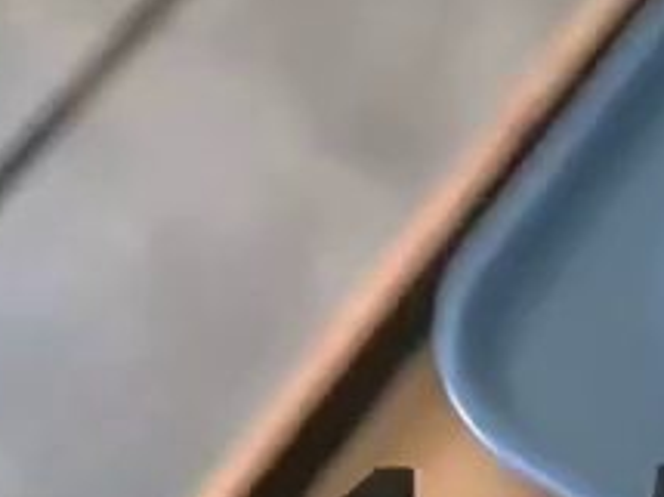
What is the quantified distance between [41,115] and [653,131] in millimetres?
1719

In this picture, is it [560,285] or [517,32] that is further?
[517,32]

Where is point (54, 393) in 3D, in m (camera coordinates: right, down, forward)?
(-0.446, 0.239, 1.676)

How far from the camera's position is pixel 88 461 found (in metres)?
1.58

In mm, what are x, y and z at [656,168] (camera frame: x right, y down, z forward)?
(151, -38, 457)

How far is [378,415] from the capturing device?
17.62 inches

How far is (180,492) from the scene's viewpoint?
1.49 m

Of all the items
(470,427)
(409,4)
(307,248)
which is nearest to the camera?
(470,427)

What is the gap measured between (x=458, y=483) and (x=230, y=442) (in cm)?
111.8

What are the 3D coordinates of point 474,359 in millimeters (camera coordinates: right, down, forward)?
(63, 49, 431)

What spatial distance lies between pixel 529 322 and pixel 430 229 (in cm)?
6.6

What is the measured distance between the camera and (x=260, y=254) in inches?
65.37

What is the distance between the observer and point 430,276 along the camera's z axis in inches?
18.13

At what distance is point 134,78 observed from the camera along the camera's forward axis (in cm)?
198.5

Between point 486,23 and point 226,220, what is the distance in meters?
0.55

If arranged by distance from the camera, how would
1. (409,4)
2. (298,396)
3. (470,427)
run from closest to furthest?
(470,427) < (298,396) < (409,4)

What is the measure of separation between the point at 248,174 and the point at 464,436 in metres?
1.36

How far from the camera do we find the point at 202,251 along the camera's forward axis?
5.618ft

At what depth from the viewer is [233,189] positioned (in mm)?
1754

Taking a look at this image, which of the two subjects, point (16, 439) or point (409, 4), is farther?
point (409, 4)

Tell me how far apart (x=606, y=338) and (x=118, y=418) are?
4.210 feet

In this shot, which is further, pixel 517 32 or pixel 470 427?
pixel 517 32

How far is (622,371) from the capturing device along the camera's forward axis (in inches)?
16.40
